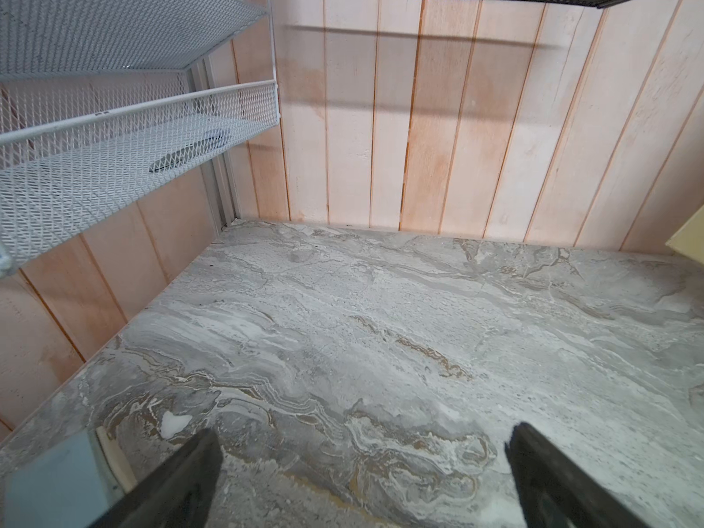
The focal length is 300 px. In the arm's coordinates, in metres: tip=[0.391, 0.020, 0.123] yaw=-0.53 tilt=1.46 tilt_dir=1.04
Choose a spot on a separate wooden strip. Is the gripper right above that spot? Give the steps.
Separate wooden strip: at (507, 28)
Where the gripper would land: below the picture
Gap right in the picture ≈ 0.159 m
Gap up in the picture ≈ 0.372 m
Picture right, in the arm's axes = (cos(yaw), sin(yaw)) = (cos(-0.53), sin(-0.53)) = (0.863, -0.506)
Picture up, in the arm's axes = (-sin(yaw), cos(yaw)) = (0.506, 0.863)
Move = gap right × picture right + gap up × picture up = 0.159 × (0.863, -0.506) + 0.372 × (0.506, 0.863) = (0.325, 0.241) m
Goal = tip + move = (0.391, 0.020) + (0.325, 0.241) = (0.716, 0.261) m
Distance to move = √(0.325² + 0.241²) = 0.405 m
Lined up (within 0.02 m)? 0.405 ≥ 0.02, so no
